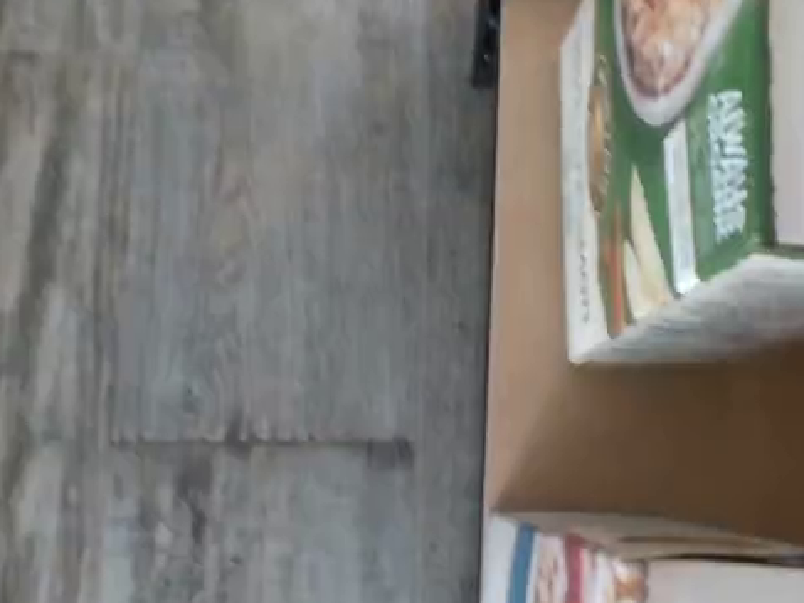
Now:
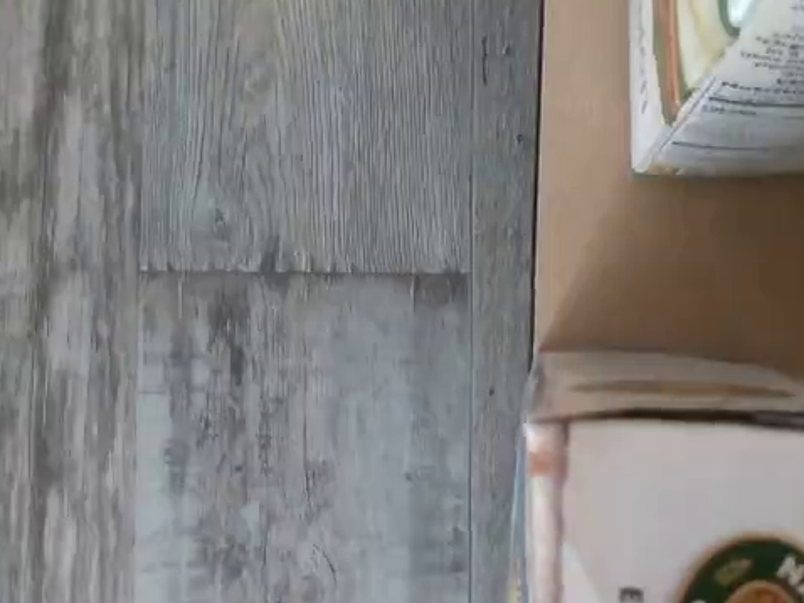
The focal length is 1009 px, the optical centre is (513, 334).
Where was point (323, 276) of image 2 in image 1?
[283, 444]
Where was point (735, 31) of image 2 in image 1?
[680, 295]
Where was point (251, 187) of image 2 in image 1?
[219, 365]
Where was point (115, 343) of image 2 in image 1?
[84, 509]
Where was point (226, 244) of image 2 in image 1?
[194, 416]
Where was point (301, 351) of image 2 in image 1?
[260, 514]
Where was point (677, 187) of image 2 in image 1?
[602, 376]
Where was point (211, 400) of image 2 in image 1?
[172, 561]
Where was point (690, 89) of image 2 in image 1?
[635, 319]
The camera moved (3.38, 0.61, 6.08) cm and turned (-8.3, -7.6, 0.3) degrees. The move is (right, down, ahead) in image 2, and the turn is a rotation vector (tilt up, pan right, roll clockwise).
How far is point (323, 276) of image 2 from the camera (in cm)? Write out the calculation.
In image 1: (283, 444)
Lens distortion: small
Corrected for the turn = (283, 444) rotated by (8.3, 7.6, -0.3) degrees = (422, 297)
Shift in x = 422 - 323 = 99 px
Pixels from centre = 422 - 513 = -91 px
Depth = (focal length * move right - pixels from centre * move ahead) / shift = (1009 * 3.38 - (-91) * 6.08) / 99 = (3410.42 - (-553.28)) / 99 = 3963.7 / 99 = 40.0 cm
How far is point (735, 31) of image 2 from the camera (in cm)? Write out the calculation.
In image 1: (680, 295)
Lens distortion: small
Corrected for the turn = (680, 295) rotated by (8.3, 7.6, -0.3) degrees = (825, 142)
Shift in y = 142 - 31 = 111 px
Pixels from centre = 142 - 334 = -192 px
Depth = (focal length * move down - pixels from centre * move ahead) / shift = (1009 * 0.61 - (-192) * 6.08) / 111 = (615.49 - (-1167.36)) / 111 = 1782.85 / 111 = 16.1 cm
